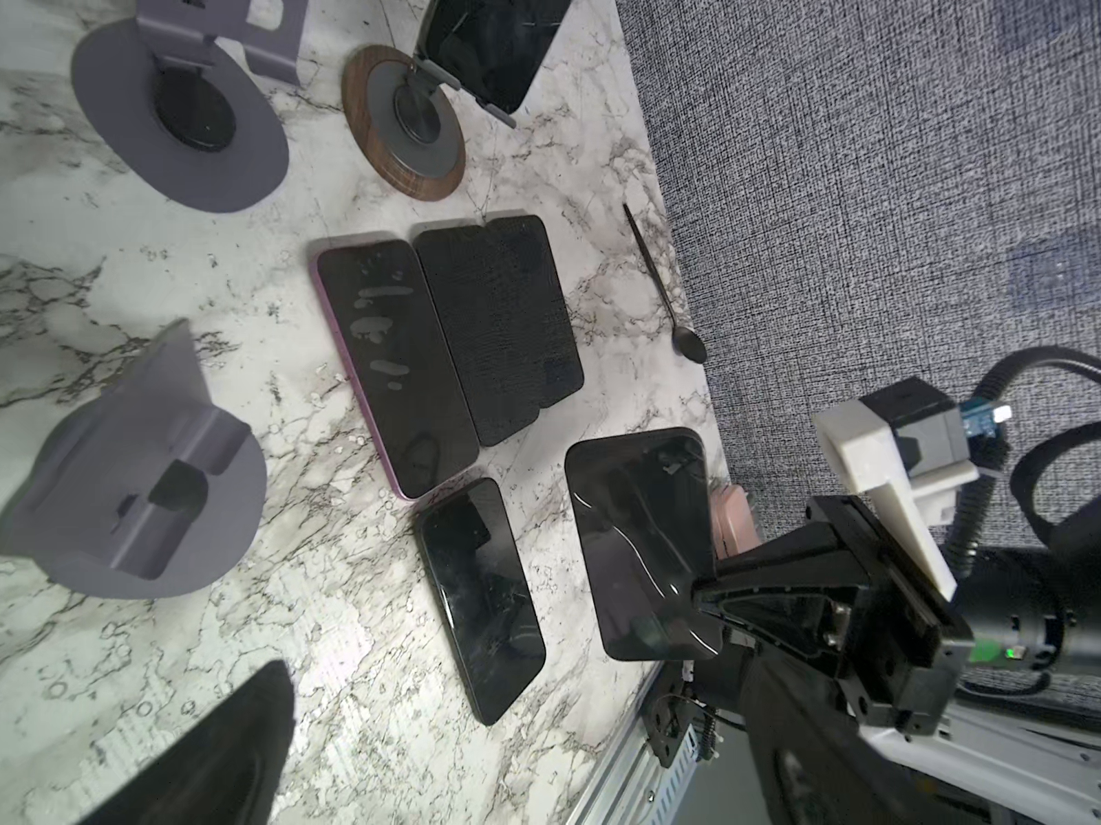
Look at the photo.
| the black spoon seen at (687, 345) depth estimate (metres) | 0.58 |
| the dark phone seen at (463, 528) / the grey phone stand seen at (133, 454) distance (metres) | 0.20 |
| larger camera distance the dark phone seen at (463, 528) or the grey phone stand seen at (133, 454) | dark phone |
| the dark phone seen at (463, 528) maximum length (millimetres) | 145 |
